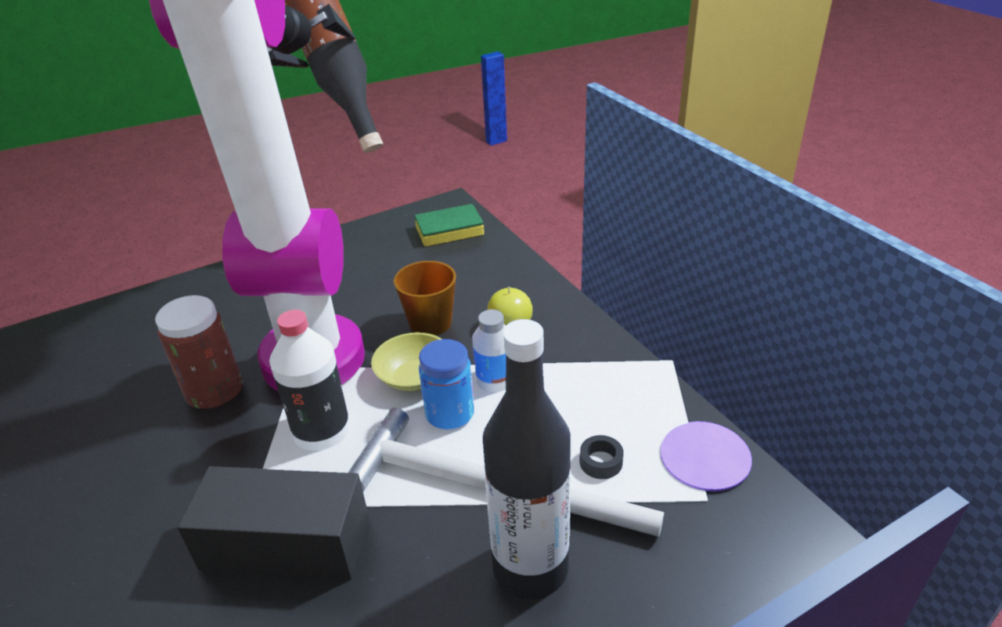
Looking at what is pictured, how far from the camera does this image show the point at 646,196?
54.19 inches

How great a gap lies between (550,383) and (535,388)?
1.224 ft

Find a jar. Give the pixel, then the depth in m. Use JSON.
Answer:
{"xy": [199, 351], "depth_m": 0.892}

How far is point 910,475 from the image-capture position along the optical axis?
1.05 metres

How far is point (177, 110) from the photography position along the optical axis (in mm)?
3768

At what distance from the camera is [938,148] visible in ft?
10.44

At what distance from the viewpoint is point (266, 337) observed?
1001mm

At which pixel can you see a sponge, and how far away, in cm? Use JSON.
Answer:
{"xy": [448, 225], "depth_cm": 123.3}

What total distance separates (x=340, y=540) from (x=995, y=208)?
2934 millimetres

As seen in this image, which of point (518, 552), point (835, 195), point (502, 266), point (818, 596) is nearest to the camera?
point (818, 596)

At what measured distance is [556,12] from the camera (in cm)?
424.4

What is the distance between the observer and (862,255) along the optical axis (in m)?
1.00

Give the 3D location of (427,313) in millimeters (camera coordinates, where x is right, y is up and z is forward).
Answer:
(-99, -1, 1013)

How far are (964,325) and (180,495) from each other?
93.6 centimetres

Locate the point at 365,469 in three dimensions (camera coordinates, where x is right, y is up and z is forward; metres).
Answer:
(-0.149, -0.172, 0.827)

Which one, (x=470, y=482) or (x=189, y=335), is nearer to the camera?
(x=470, y=482)

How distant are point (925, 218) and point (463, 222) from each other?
87.48 inches

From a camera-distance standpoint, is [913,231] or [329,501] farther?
[913,231]

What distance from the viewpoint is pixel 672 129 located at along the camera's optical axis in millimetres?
1251
